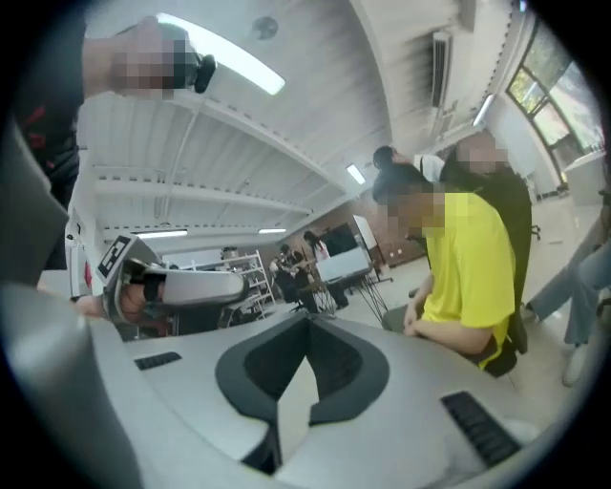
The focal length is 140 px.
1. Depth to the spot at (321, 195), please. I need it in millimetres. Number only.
4348
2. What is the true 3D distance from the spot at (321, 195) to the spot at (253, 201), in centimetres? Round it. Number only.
214
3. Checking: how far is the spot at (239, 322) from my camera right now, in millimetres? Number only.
2179
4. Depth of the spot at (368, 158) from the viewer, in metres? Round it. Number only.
3.19
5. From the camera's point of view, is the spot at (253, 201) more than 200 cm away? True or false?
True
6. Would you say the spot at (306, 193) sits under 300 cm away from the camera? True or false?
False
